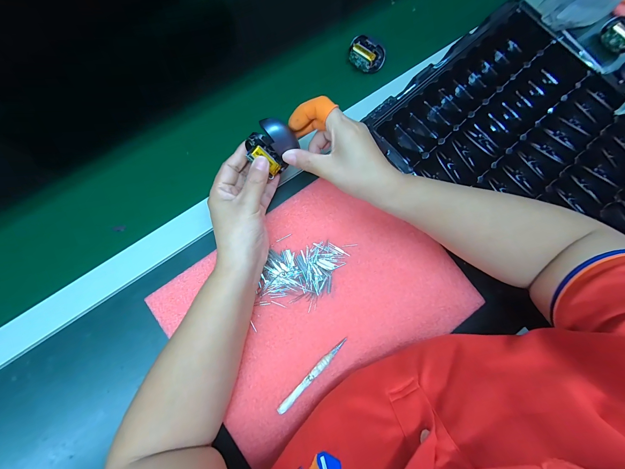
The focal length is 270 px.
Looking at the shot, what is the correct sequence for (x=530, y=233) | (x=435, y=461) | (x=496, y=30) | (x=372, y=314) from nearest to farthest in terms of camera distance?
(x=435, y=461) → (x=530, y=233) → (x=372, y=314) → (x=496, y=30)

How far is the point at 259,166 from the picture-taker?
0.29 m

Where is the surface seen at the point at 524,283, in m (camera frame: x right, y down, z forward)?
(0.233, 0.054, 0.296)

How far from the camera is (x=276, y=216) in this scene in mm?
359

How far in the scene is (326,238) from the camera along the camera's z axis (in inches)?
14.04

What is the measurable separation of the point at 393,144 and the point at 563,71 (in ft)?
0.96

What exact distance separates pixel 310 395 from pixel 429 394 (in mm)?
150

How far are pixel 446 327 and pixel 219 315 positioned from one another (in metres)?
0.28

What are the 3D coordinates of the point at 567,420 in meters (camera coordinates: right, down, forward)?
(0.154, 0.112, 0.163)

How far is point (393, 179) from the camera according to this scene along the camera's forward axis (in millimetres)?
279

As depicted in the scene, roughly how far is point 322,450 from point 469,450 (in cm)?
11.0

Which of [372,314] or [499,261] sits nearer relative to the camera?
[499,261]

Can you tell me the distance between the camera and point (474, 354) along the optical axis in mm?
238

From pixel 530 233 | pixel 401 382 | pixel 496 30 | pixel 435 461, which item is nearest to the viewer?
pixel 435 461

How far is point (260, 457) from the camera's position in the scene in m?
0.31

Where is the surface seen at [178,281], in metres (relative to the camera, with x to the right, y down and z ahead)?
(-0.168, 0.059, 0.337)

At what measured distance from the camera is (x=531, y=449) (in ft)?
0.54

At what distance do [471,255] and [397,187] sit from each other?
0.390ft

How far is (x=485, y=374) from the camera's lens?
0.703ft

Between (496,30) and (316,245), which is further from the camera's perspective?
(496,30)

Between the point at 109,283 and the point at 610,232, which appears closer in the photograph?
the point at 610,232

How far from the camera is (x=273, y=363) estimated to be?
0.33 meters

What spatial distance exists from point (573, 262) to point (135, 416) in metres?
0.45
